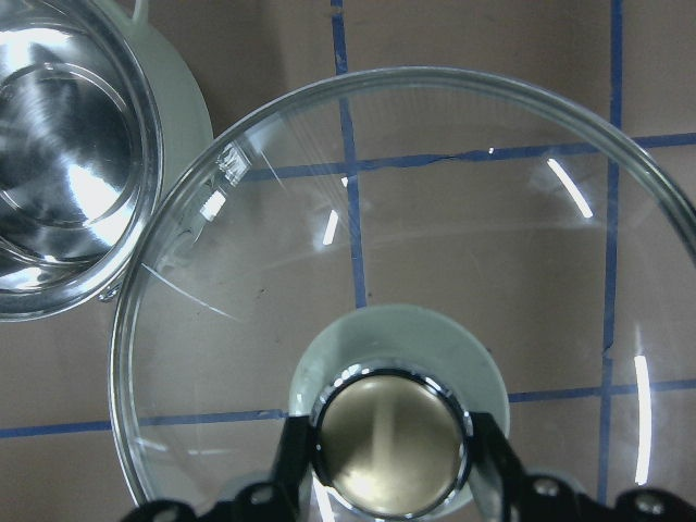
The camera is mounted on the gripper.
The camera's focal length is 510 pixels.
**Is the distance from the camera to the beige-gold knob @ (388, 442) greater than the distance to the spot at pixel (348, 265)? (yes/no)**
No.

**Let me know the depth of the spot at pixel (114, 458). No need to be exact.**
About 52 centimeters.

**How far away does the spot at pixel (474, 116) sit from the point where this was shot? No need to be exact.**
About 44 centimeters.

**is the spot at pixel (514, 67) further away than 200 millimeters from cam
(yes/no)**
Yes.

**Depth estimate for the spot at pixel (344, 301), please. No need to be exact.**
About 47 centimeters.

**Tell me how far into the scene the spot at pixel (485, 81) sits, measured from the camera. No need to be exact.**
About 19 centimeters.

